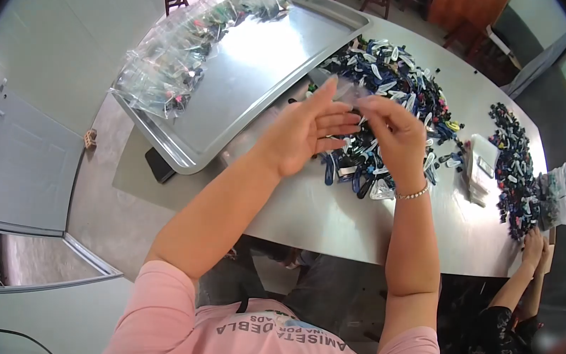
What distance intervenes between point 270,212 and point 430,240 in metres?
0.26

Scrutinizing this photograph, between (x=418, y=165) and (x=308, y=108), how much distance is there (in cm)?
15.8

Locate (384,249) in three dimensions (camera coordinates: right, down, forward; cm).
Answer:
(18.5, 13.0, 34.8)

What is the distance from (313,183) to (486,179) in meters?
0.43

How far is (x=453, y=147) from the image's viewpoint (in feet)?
1.28

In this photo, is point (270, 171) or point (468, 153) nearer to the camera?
point (270, 171)

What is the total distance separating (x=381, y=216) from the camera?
13.98 inches

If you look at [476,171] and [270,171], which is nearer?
[270,171]

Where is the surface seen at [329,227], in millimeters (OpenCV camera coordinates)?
(77, 83, 348)

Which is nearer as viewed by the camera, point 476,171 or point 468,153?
point 476,171

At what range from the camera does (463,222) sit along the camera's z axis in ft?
1.12

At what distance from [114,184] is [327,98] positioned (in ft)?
1.49

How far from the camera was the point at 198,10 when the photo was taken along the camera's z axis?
419mm

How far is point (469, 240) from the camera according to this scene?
0.34 meters

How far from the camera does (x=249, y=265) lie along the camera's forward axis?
0.54 m

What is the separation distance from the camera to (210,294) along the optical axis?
46.8cm

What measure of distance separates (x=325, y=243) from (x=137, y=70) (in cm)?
50.0

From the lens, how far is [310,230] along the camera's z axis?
0.35m

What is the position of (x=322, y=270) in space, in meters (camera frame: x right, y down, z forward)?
(0.099, 0.231, 0.496)

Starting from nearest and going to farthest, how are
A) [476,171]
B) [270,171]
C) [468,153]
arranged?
1. [270,171]
2. [476,171]
3. [468,153]

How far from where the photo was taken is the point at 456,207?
35.1cm

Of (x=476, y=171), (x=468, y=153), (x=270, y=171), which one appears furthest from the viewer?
(x=468, y=153)

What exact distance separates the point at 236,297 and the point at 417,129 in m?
0.50
